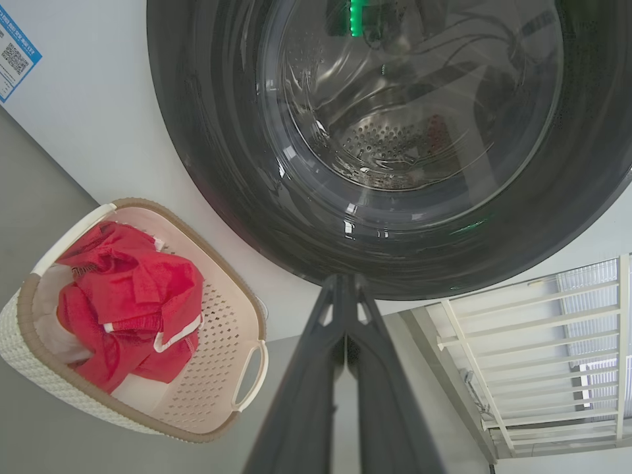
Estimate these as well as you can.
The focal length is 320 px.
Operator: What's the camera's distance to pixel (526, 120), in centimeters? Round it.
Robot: 33 centimetres
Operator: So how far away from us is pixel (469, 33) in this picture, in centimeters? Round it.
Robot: 31 centimetres
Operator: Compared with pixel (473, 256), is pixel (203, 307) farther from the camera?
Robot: yes
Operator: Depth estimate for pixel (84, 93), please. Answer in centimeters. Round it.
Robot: 38 centimetres
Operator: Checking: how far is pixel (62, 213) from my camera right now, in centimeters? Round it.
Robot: 47 centimetres
